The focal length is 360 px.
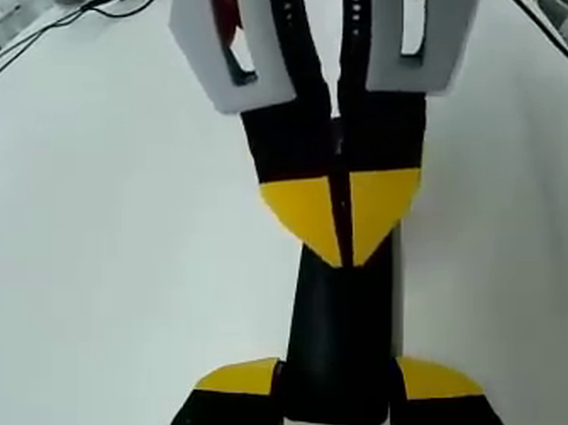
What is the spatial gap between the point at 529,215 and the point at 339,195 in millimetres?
104

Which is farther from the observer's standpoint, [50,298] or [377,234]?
[50,298]

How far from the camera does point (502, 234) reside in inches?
5.76

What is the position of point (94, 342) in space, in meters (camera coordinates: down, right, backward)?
(0.068, -0.101, -0.159)

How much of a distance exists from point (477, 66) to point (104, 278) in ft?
0.94

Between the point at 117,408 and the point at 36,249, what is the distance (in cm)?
13.0

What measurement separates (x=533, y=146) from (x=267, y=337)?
179 mm

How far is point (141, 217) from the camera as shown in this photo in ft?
0.66

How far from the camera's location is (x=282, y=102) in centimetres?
10.2

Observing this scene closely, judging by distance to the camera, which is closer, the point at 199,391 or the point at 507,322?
the point at 199,391

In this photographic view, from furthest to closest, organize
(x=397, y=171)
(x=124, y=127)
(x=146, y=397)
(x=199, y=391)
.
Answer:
(x=124, y=127)
(x=146, y=397)
(x=397, y=171)
(x=199, y=391)

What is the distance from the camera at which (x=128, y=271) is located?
180mm

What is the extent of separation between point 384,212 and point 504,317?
0.07 metres

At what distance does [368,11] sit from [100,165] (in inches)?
8.79

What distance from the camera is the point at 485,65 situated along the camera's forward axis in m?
0.22

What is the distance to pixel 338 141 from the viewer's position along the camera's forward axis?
113 mm

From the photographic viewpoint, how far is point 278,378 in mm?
99

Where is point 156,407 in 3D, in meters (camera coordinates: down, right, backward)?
(0.087, -0.059, -0.136)

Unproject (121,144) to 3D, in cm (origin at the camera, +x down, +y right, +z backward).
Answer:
(-4.7, -12.4, -24.7)

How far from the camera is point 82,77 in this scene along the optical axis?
1.133 feet

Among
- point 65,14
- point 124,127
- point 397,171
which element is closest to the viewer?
point 397,171

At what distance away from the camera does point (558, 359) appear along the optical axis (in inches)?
4.22

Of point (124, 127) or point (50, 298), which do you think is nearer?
point (50, 298)
